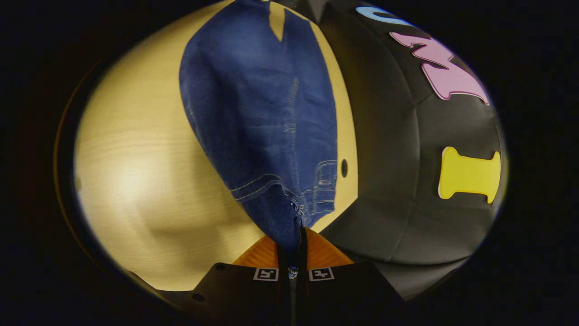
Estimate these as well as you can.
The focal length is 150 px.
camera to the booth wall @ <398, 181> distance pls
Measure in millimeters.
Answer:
Measured from the camera, the booth wall @ <398, 181> is 361 mm away.
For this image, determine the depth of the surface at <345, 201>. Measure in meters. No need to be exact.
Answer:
Measured from the camera, the surface at <345, 201> is 0.40 m away.
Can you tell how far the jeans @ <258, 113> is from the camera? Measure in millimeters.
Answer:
From where the picture was taken, the jeans @ <258, 113> is about 146 mm away.
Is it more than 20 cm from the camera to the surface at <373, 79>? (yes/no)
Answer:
yes
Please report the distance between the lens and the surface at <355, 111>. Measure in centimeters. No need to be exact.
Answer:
The surface at <355, 111> has a depth from the camera of 43 cm.
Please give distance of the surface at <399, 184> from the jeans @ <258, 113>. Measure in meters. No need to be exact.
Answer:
Straight-line distance, the surface at <399, 184> to the jeans @ <258, 113>: 0.45 m.
